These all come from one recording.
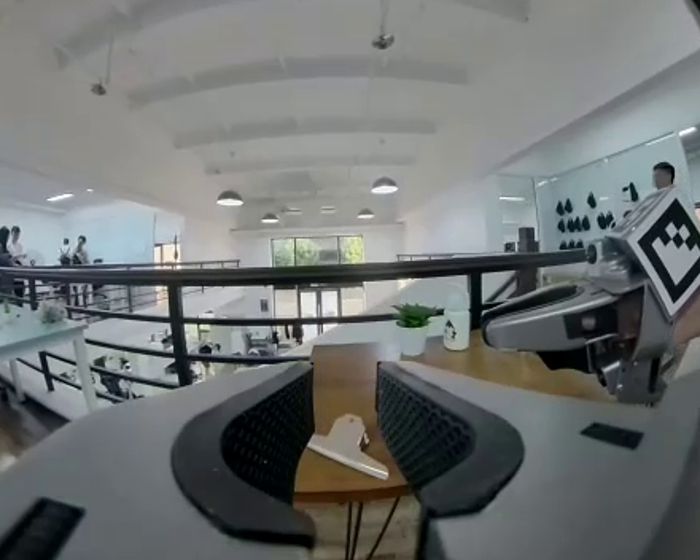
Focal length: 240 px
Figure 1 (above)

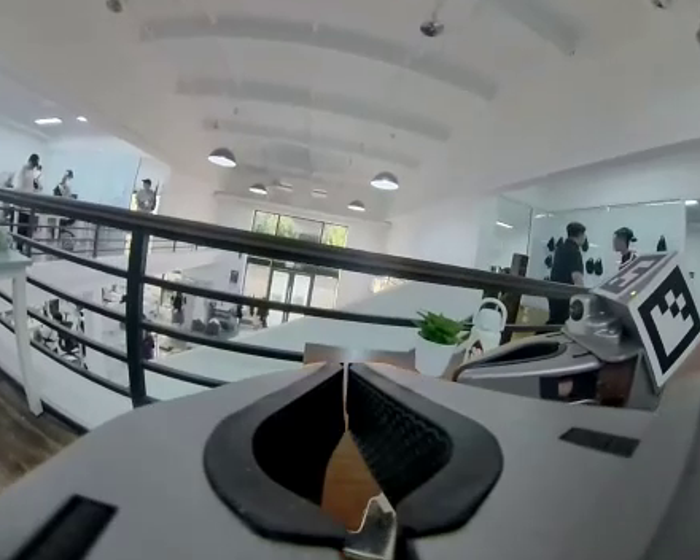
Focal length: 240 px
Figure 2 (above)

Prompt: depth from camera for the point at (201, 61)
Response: From the viewpoint of this photo, the point at (201, 61) is 8.4 feet away.

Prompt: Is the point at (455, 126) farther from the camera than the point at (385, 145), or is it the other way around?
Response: Of the pair the point at (455, 126) and the point at (385, 145), the one farther out is the point at (385, 145).

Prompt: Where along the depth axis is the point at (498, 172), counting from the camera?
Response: The range from the camera to the point at (498, 172) is 10.2 feet.

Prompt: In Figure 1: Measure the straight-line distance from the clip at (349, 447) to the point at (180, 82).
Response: Taking depth into account, the clip at (349, 447) and the point at (180, 82) are 15.0 feet apart.

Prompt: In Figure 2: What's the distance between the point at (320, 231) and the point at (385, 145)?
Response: Straight-line distance, the point at (320, 231) to the point at (385, 145): 9.2 feet.

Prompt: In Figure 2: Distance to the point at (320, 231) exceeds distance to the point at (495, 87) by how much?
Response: Depth-wise, the point at (320, 231) exceeds the point at (495, 87) by 12.5 feet.

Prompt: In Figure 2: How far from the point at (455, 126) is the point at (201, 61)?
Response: The straight-line distance between the point at (201, 61) and the point at (455, 126) is 15.4 feet.

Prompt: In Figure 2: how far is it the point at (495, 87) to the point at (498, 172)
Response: The segment joining the point at (495, 87) and the point at (498, 172) has a length of 4.4 feet.

